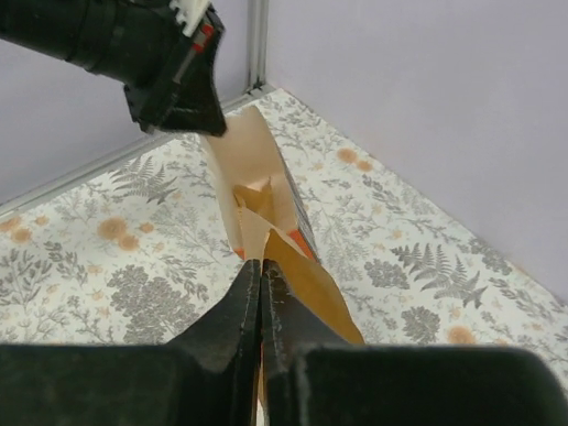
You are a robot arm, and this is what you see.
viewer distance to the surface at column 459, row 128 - 677 mm
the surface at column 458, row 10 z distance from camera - 585 mm
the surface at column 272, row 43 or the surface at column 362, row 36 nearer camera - The surface at column 362, row 36
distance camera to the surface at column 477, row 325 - 648 mm
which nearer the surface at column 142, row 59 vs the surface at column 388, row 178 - The surface at column 142, row 59
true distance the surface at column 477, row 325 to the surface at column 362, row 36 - 492 mm
